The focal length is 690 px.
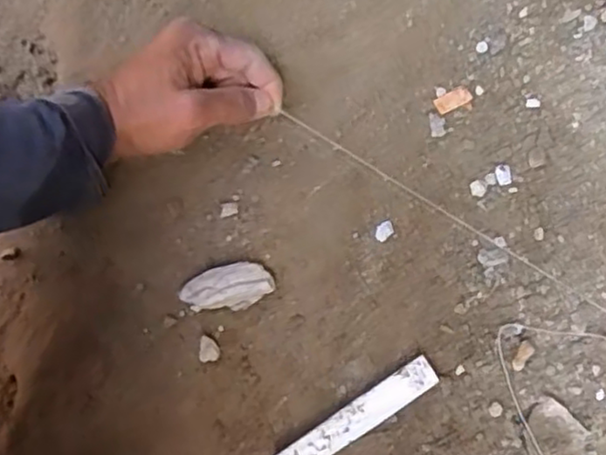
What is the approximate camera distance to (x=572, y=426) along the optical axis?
16.58 inches

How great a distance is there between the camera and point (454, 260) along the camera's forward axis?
1.519 ft

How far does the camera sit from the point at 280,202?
1.619 ft

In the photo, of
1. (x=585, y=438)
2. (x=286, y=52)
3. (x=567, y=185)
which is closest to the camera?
(x=585, y=438)

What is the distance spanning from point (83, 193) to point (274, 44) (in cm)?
17.4

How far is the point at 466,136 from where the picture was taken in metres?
0.487

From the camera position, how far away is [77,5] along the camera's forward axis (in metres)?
0.587

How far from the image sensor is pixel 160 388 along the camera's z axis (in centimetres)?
46.9

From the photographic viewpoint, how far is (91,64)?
57.6cm

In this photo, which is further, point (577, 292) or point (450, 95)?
point (450, 95)

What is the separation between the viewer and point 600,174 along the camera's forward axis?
466 millimetres

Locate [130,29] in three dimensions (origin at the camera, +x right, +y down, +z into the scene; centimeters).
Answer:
(-13.0, -15.5, 56.0)

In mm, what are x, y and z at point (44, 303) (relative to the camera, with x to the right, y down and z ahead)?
(-176, 53, 516)

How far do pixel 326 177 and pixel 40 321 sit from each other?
0.726 ft

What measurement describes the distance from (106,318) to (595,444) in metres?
0.338

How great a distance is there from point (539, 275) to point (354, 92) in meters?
0.191

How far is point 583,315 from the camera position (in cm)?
43.6

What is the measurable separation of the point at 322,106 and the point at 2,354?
28.4 cm

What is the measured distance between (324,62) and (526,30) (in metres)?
0.156

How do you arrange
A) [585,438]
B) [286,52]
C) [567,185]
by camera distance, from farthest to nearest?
1. [286,52]
2. [567,185]
3. [585,438]

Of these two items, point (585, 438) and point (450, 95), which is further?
point (450, 95)

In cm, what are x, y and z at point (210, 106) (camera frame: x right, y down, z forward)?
(-5.7, -7.9, 45.7)

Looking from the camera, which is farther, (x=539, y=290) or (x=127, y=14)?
(x=127, y=14)
